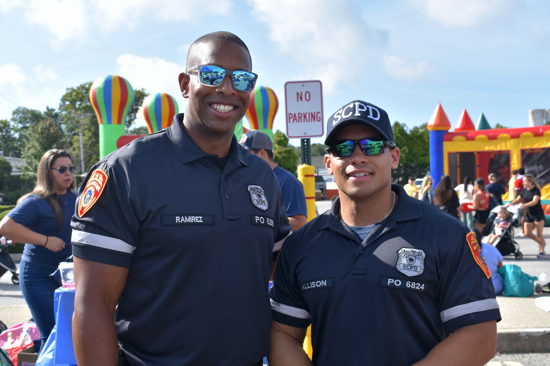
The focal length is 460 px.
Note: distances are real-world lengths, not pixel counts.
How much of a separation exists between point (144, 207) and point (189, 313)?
45 centimetres

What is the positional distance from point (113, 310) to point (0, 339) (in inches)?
127

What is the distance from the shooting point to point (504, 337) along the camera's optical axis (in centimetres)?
471

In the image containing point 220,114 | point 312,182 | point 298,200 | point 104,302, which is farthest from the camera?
point 312,182

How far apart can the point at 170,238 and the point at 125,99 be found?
45.6 feet

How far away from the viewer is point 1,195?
30.7 m

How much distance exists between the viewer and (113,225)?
1717 millimetres

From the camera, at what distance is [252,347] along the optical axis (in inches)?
75.2

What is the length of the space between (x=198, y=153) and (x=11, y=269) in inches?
328

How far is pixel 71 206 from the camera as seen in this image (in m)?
4.12

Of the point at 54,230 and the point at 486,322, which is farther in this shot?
the point at 54,230

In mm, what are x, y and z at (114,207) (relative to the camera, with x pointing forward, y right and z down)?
(1733, -602, 91)

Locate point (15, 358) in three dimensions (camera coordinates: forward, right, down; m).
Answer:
(3.92, -2.19, 1.49)

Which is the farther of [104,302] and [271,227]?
[271,227]

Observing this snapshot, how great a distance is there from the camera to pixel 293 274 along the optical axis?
205 cm

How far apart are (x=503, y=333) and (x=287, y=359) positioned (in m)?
3.67

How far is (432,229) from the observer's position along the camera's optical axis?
1864 mm

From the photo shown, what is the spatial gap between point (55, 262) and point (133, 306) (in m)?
2.51

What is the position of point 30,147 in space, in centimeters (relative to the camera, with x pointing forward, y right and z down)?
(4314, -2278, -330)

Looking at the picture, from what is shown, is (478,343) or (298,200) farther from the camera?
(298,200)

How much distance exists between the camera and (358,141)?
2.06 m

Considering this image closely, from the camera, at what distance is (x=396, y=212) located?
1960 mm

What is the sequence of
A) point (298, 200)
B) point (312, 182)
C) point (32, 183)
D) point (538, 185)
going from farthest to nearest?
1. point (32, 183)
2. point (538, 185)
3. point (312, 182)
4. point (298, 200)
